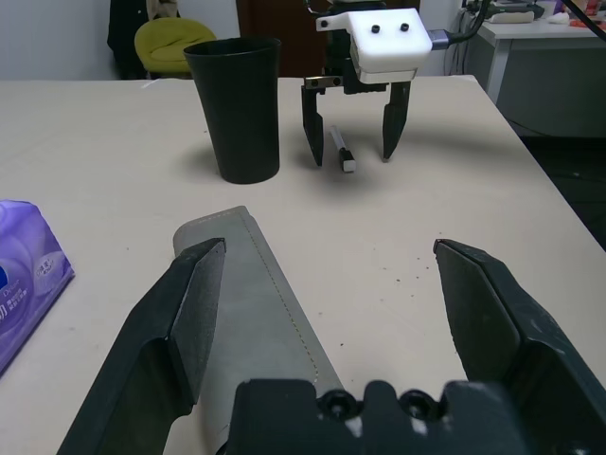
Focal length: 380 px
Input: What's the depth of the point at (599, 211) in this frame? (in inches) Use a full sentence.
Output: The point at (599, 211) is at a depth of 60.0 in.
Input: What's the depth of the point at (63, 417) in this frame? (in inches) Use a full sentence.
Output: The point at (63, 417) is at a depth of 7.0 in.
Input: What's the depth of the point at (96, 299) in this frame? (in inches) Use a full sentence.
Output: The point at (96, 299) is at a depth of 9.6 in.
Input: What's the depth of the point at (484, 326) in this frame? (in inches) Use a full sentence.
Output: The point at (484, 326) is at a depth of 3.6 in.
Input: What's the depth of the point at (574, 41) in this frame? (in inches) Use a full sentence.
Output: The point at (574, 41) is at a depth of 46.9 in.
